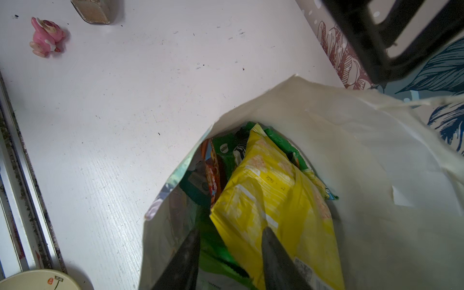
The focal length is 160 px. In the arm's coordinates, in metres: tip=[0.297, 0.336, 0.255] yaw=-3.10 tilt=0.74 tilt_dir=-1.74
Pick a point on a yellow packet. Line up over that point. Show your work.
Yellow packet: at (269, 195)
Where the gripper would land: (226, 230)
Gap right in the picture ≈ 0.041 m
Gap up in the picture ≈ 0.018 m
Picture right, in the arm's axes = (cos(yaw), sin(yaw)) = (cos(-3.10), sin(-3.10)) = (-0.999, -0.042)
Picture up, in the arm's axes = (-sin(yaw), cos(yaw)) = (0.042, -0.999)
Move = gap right × picture right + gap up × picture up = 0.041 × (-0.999, -0.042) + 0.018 × (0.042, -0.999) = (-0.040, -0.020) m
Target = tip + move = (0.297, 0.336) + (-0.040, -0.020) = (0.257, 0.316) m
Distance to move = √((-0.040)² + (-0.020)²) = 0.045 m
Already lined up (within 0.02 m)? 0.045 ≥ 0.02, so no
